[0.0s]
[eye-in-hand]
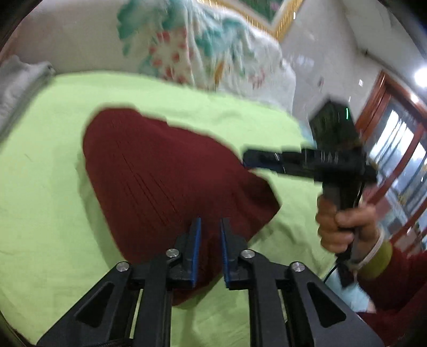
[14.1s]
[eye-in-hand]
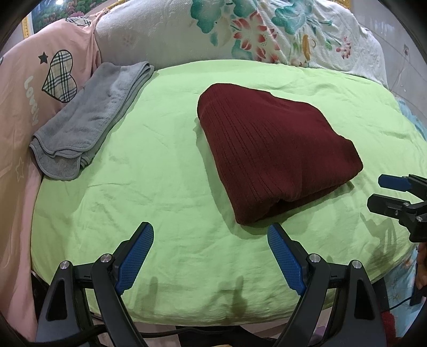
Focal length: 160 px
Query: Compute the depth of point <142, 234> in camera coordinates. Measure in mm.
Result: 97 millimetres
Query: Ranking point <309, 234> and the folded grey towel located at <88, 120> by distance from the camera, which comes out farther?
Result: The folded grey towel located at <88, 120>
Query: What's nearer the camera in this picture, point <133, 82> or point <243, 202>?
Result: Point <243, 202>
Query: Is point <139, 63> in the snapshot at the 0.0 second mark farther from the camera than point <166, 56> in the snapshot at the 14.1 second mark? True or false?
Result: False
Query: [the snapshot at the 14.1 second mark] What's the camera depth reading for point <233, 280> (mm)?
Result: 163 millimetres
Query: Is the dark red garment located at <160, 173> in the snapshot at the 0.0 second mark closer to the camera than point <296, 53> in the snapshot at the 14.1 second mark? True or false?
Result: True
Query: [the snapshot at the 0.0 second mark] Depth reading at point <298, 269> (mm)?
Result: 64 millimetres
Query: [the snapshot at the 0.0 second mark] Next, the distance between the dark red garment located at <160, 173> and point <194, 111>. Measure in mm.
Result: 360 millimetres
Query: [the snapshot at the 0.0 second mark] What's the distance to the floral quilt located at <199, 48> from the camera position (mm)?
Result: 468 millimetres
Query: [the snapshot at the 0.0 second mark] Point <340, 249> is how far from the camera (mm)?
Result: 146 millimetres
